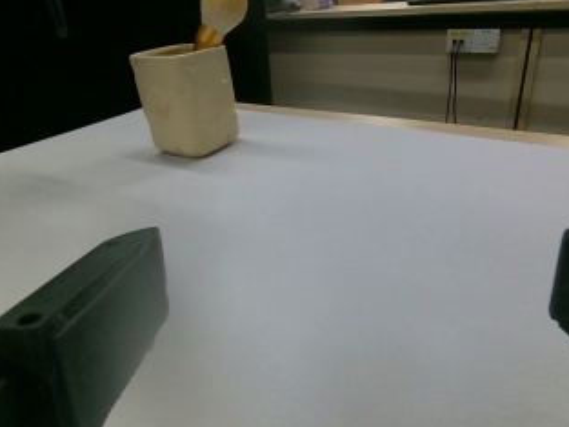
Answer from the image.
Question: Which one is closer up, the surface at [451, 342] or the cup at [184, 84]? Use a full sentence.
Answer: In this photo, of the surface at [451, 342] and the cup at [184, 84], the one closer to the camera is the surface at [451, 342].

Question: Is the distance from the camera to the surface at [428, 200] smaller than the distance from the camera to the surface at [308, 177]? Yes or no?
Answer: yes

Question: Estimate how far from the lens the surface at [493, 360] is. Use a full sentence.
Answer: Looking through the camera, the surface at [493, 360] is about 17.1cm away.

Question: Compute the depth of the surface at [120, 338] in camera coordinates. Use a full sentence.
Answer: From where the picture was taken, the surface at [120, 338] is about 7.4cm away.

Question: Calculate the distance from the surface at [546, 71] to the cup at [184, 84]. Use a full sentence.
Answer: Going straight from the surface at [546, 71] to the cup at [184, 84] covers 132.2cm.

